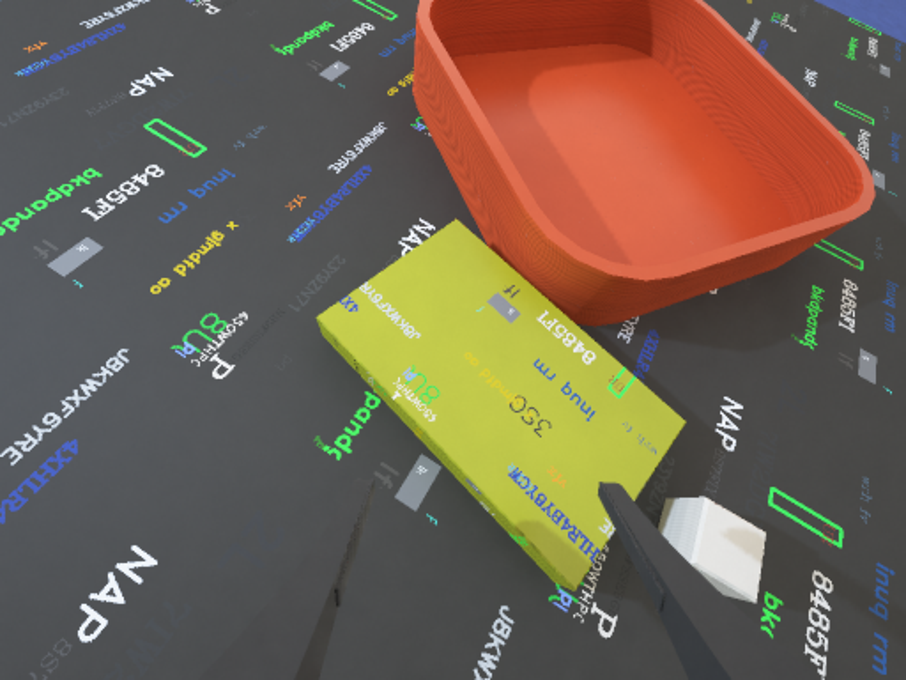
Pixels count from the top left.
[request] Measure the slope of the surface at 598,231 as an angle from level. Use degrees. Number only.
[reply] 0
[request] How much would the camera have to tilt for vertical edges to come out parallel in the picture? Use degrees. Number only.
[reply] 64
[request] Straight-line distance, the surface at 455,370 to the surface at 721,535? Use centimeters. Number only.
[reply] 13
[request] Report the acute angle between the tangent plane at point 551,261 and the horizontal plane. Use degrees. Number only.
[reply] 90
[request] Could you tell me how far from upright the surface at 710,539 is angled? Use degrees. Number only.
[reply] 89
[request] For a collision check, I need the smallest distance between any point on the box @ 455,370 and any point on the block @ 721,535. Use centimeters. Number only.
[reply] 2
